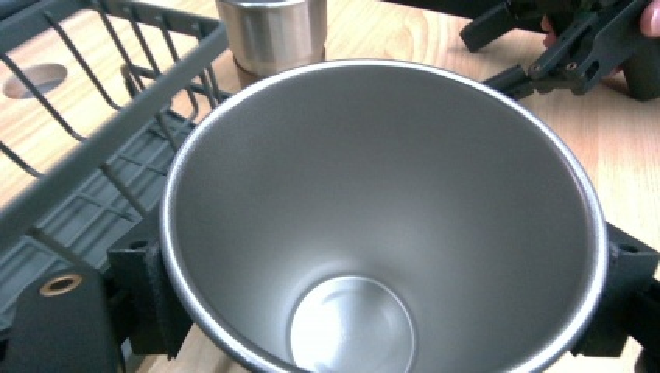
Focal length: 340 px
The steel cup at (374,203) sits 11.8 centimetres from the camera.
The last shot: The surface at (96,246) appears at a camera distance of 15.2 centimetres.
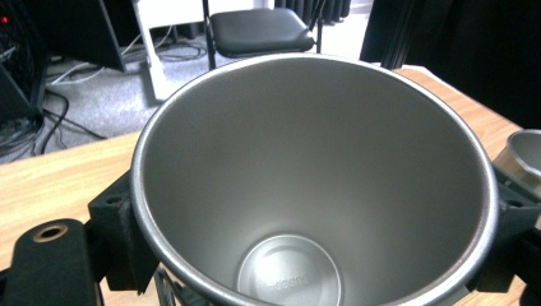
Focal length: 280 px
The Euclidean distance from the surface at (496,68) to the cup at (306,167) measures 143.4 centimetres.
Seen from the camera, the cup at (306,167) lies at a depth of 11.9 centimetres.
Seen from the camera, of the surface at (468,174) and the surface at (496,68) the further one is the surface at (496,68).
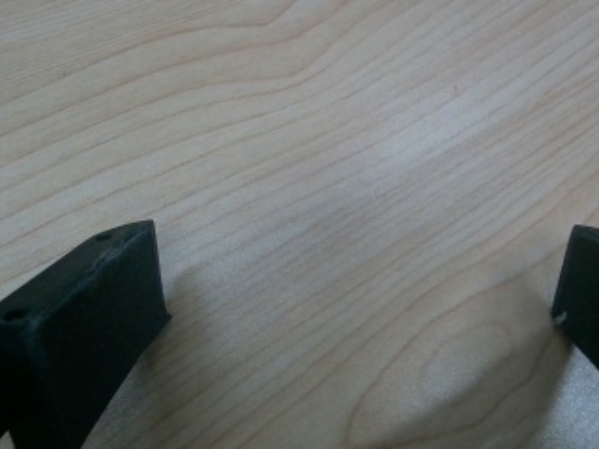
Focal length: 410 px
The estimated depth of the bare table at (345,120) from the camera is 11.9 centimetres.
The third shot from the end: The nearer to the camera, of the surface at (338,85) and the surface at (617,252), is the surface at (617,252).
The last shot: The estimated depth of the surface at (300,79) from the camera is 12.7 centimetres.
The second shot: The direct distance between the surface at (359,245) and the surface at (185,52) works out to 196.4 centimetres.
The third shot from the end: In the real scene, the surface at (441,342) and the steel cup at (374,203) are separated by 4.8 centimetres, point to point.
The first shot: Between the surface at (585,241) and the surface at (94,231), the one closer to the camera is the surface at (585,241).
